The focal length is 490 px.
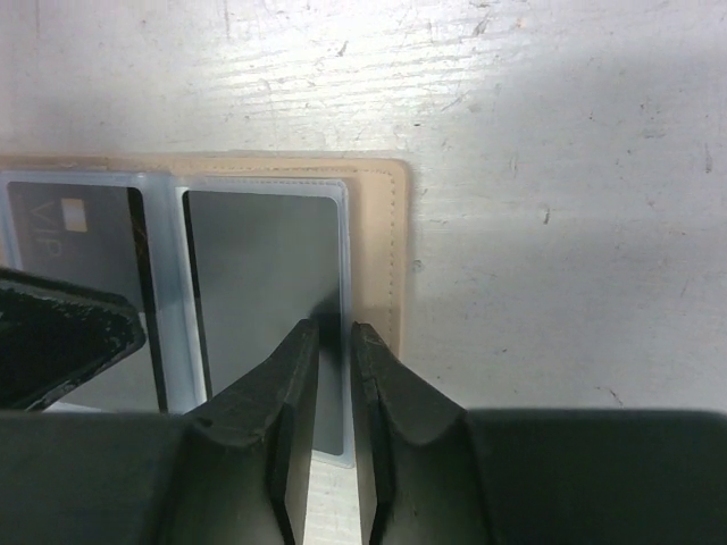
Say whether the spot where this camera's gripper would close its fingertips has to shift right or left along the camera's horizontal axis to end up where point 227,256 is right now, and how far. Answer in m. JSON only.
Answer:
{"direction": "left", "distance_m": 0.033}

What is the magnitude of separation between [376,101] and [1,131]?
5.44 inches

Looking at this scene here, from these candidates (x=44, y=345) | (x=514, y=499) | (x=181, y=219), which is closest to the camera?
(x=514, y=499)

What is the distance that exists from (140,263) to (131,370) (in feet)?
0.140

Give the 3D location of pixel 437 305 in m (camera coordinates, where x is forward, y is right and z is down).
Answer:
(0.151, 0.022, 0.010)

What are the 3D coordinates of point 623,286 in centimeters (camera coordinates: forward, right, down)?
(13.7, 7.1, 0.4)

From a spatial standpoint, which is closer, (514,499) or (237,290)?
(514,499)

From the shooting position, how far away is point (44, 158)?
0.169 metres

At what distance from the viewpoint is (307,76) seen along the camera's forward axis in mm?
139

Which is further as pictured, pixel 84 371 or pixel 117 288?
pixel 117 288

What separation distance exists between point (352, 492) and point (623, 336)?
10.8 cm

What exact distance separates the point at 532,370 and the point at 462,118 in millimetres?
77

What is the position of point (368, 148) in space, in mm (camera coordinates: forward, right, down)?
(142, 1, -36)

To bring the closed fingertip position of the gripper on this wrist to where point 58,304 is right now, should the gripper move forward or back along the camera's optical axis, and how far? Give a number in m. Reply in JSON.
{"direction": "back", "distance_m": 0.020}

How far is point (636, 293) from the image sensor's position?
136 mm

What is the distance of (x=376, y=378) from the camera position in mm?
97

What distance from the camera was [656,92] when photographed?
4.77 inches

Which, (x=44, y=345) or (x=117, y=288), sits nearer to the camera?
(x=44, y=345)

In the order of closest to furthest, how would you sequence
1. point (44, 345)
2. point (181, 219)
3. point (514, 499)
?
point (514, 499) < point (44, 345) < point (181, 219)

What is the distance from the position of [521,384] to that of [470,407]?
1.8 centimetres

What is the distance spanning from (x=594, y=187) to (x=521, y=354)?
5.2 cm

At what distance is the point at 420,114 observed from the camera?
13.5 centimetres

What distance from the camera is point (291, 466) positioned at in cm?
7.3

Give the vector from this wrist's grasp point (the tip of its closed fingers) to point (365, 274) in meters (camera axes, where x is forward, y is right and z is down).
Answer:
(0.004, 0.010, -0.017)

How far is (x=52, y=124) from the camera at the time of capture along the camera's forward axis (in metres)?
0.164

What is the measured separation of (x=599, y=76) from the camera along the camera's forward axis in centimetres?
12.3

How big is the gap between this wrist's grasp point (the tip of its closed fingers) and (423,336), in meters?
0.029
